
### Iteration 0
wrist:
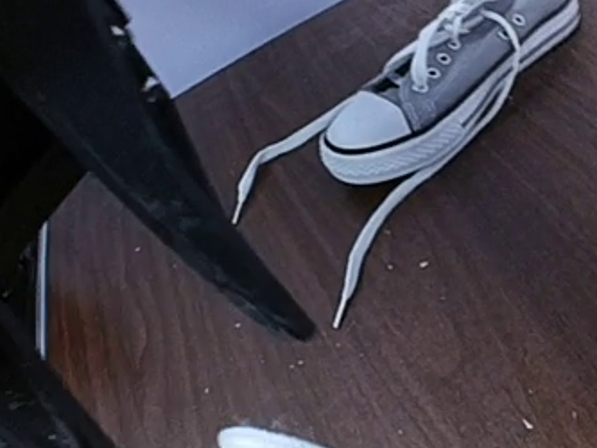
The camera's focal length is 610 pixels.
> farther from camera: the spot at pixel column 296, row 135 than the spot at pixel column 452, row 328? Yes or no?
yes
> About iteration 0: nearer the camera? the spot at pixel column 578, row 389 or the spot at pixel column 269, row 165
the spot at pixel column 578, row 389

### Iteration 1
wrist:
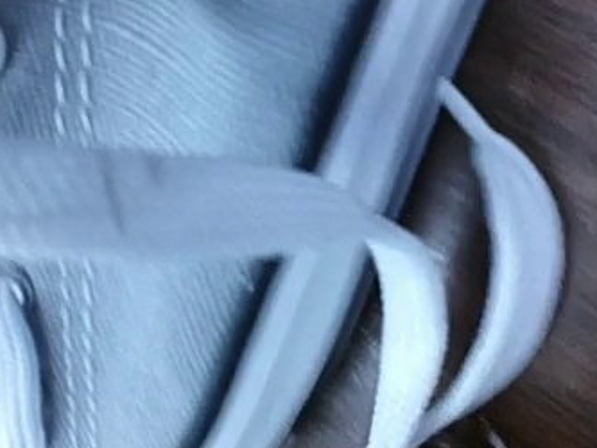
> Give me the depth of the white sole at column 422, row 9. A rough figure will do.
0.07 metres
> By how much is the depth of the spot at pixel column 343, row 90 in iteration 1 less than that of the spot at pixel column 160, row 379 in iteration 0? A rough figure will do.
0.32 metres

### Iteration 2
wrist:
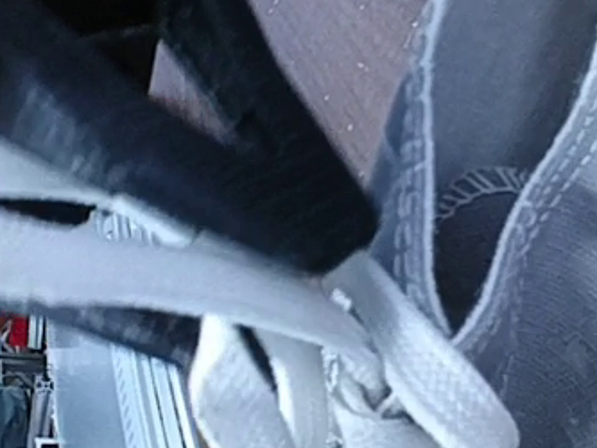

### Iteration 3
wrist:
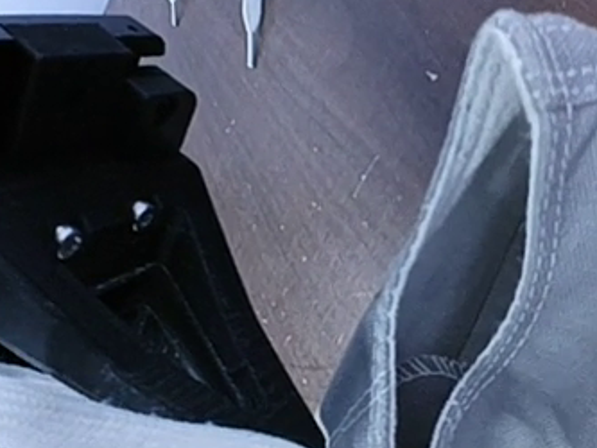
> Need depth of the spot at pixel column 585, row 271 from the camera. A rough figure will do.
0.10 metres
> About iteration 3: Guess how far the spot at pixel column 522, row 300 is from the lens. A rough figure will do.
0.10 metres

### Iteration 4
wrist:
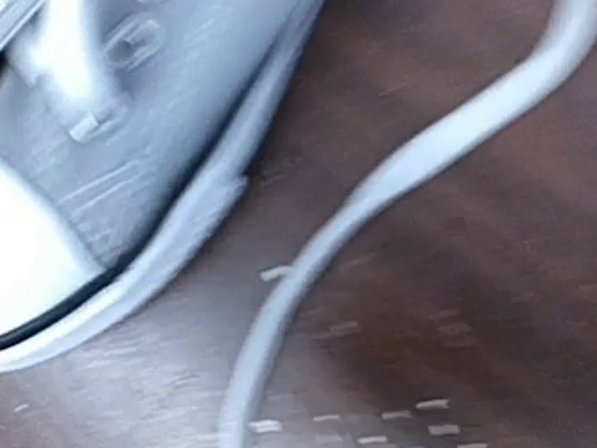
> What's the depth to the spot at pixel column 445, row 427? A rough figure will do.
0.15 metres
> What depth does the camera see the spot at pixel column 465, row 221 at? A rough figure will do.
0.15 metres
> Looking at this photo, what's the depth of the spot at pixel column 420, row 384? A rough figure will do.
0.15 metres

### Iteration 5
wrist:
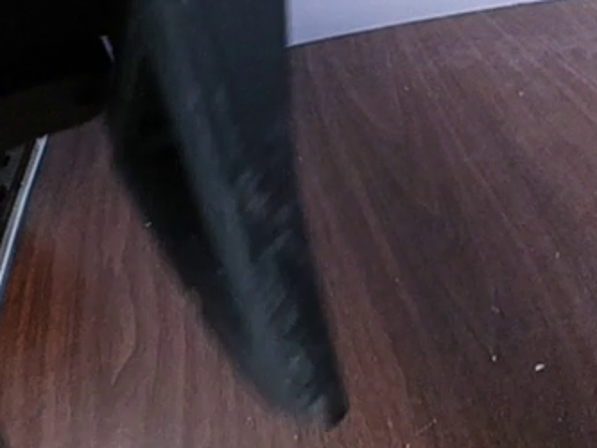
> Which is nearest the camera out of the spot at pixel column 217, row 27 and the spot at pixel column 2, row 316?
the spot at pixel column 217, row 27
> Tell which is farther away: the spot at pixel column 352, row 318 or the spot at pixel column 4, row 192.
the spot at pixel column 4, row 192
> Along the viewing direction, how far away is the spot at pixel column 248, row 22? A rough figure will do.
0.08 metres
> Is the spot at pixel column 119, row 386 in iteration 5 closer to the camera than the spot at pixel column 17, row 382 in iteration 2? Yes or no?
yes
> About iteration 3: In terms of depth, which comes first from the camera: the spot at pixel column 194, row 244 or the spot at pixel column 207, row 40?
the spot at pixel column 194, row 244
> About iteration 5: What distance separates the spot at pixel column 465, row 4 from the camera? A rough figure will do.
0.57 metres
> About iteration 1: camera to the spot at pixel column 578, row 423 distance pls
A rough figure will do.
0.08 metres
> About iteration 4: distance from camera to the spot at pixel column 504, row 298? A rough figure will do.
0.15 metres
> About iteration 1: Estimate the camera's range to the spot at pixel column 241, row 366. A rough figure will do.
0.08 metres
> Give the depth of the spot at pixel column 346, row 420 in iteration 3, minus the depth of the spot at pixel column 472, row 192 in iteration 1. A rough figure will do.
0.04 metres
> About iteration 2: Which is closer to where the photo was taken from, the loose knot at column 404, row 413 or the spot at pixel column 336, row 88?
the loose knot at column 404, row 413
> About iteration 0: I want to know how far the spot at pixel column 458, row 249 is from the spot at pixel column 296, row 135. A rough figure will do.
0.19 metres
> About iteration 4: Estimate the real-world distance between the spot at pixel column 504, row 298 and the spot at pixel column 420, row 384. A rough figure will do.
0.03 metres
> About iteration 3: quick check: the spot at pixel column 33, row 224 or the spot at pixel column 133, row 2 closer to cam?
the spot at pixel column 33, row 224
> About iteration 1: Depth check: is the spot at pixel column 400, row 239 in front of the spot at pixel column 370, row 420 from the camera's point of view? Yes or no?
yes
